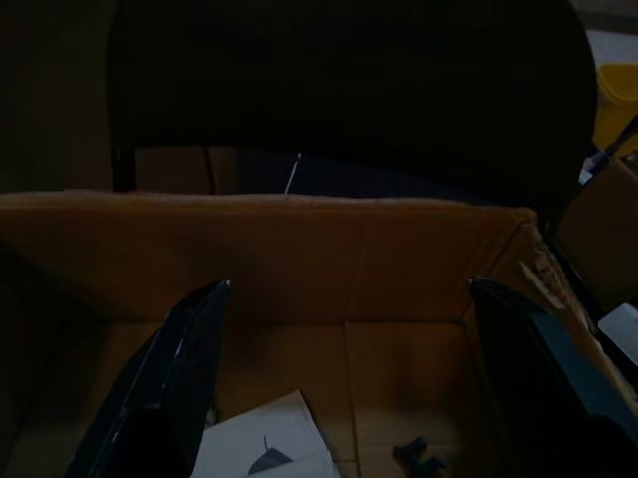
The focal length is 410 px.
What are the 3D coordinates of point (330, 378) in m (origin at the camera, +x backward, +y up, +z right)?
(-0.382, -0.137, 0.011)

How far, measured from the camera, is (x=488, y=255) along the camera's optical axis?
34.1cm

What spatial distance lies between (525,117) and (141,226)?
305 mm

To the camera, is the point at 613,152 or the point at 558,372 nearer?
the point at 558,372

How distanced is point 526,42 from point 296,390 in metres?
0.341

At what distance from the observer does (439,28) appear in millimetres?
298

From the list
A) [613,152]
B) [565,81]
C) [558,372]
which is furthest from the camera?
[613,152]

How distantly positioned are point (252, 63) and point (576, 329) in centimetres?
30.2

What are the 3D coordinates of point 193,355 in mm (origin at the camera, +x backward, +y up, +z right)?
(-80, -24, -25)

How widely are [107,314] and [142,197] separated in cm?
16.3

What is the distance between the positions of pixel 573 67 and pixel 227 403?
0.390m

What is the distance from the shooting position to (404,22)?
30.0 centimetres

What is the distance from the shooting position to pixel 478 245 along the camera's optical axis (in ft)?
1.094

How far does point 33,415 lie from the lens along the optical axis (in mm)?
357

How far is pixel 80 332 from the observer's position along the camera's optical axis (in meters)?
0.400

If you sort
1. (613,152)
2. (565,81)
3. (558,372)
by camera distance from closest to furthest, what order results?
(558,372)
(565,81)
(613,152)

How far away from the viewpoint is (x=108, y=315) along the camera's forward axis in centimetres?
39.4

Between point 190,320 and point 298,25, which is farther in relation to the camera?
point 298,25

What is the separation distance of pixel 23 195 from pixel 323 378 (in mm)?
287

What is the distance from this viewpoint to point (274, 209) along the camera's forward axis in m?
0.301

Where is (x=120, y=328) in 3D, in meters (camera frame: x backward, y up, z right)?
(-0.403, -0.094, -0.198)

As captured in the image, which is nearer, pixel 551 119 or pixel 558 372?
pixel 558 372

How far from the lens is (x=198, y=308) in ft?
0.290
